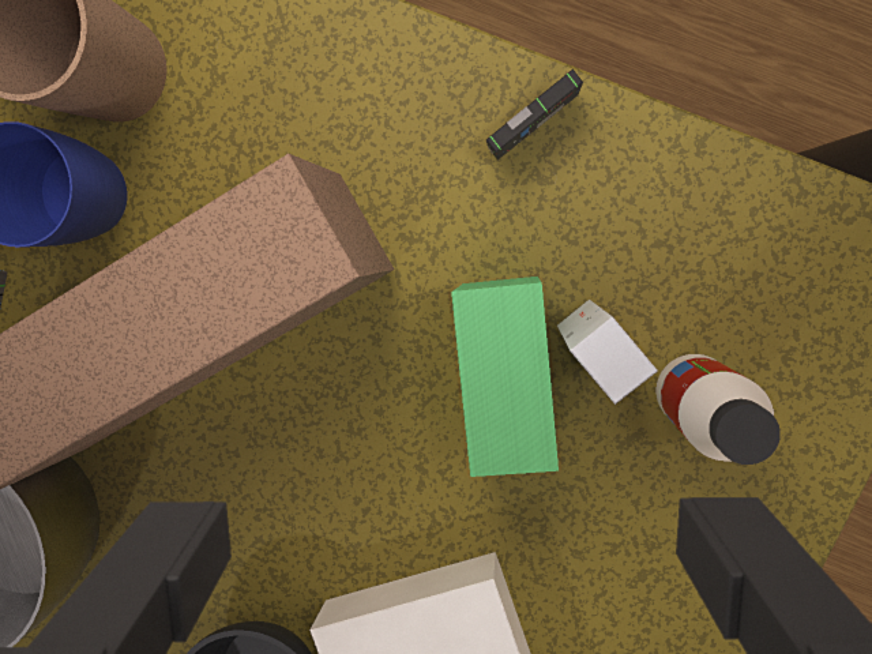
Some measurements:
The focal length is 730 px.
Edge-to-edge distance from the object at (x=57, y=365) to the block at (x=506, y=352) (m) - 0.045 metres
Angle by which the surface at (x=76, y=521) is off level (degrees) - 82°
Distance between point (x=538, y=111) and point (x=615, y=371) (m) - 0.160 metres
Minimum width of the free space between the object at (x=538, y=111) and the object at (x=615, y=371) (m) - 0.105 metres
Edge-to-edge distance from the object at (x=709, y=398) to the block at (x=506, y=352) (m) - 0.068 metres
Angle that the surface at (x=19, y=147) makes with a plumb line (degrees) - 4°
